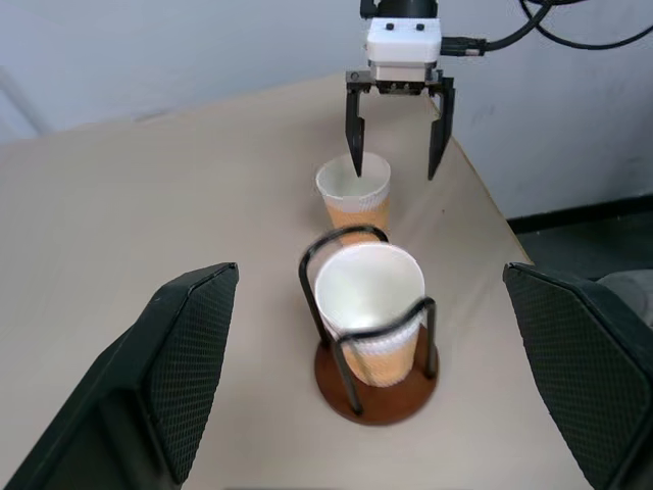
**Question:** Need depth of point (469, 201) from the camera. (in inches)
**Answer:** roughly 17.5 inches

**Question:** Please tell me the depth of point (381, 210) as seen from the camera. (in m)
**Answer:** roughly 0.391 metres

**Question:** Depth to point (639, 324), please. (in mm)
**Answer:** roughly 67 millimetres

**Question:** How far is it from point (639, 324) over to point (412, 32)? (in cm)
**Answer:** roughly 25.6 centimetres

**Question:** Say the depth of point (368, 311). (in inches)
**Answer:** roughly 11.9 inches

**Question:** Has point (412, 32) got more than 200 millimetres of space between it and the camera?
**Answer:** yes

